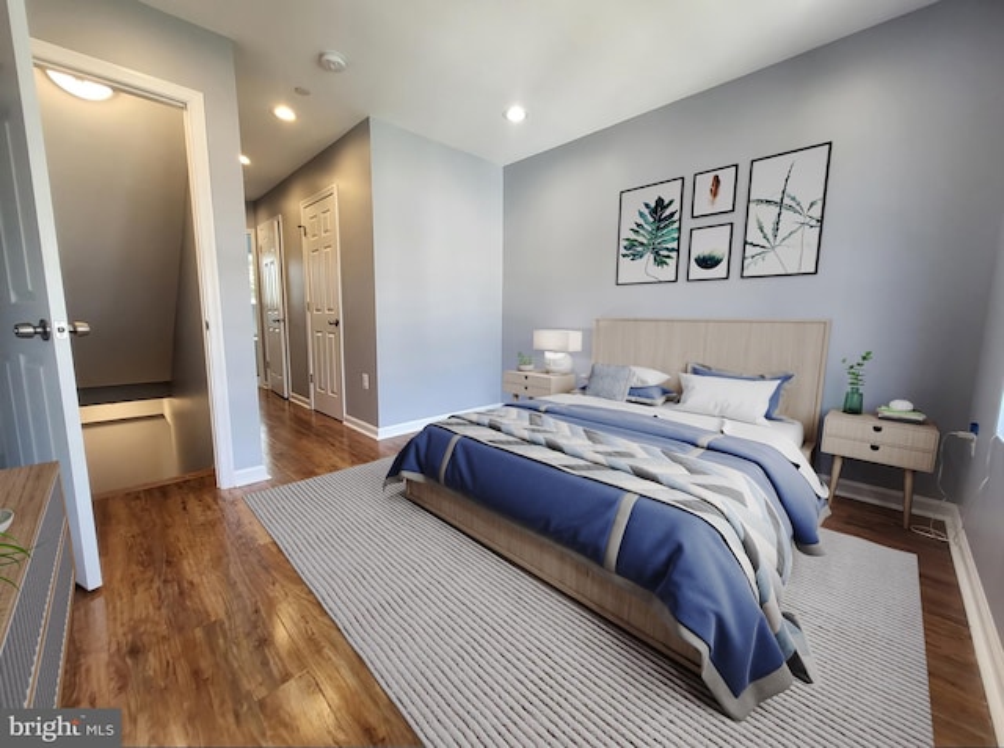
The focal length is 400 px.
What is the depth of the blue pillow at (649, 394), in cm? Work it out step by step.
Edge pixels: (627, 395), (676, 395)
True size ≈ 34.6 cm
Size in pixels = 676 − 627 = 49 px
Distance = focal length × true size / size in pixels = 400 × 34.6 / 49 = 282.4 cm
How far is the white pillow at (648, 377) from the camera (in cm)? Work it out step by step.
Edge pixels: (632, 380), (670, 378)
True size ≈ 28.8 cm
Size in pixels = √((670 − 632)² + (380 − 378)²) = 38 px
Distance = focal length × true size / size in pixels = 400 × 28.8 / 38 = 303.2 cm
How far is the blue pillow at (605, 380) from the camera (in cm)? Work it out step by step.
Edge pixels: (588, 376), (631, 385)
True size ≈ 31.1 cm
Size in pixels = √((631 − 588)² + (385 − 376)²) = 44 px
Distance = focal length × true size / size in pixels = 400 × 31.1 / 44 = 282.7 cm
